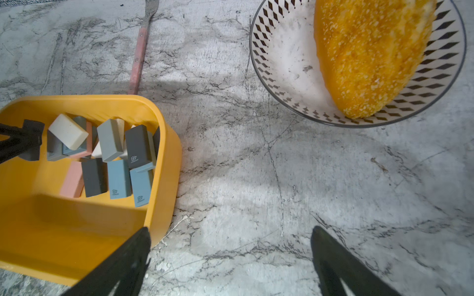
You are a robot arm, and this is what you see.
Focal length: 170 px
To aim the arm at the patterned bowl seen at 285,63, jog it 69mm right and 79mm up.
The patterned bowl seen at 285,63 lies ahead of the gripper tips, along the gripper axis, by 177mm.
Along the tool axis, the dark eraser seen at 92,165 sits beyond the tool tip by 119mm.
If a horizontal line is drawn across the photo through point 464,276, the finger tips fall above it.
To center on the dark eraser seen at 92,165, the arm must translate left.
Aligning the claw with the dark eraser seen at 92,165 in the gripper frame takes 183mm left and 33mm down.
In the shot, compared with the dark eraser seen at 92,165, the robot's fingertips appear lower.
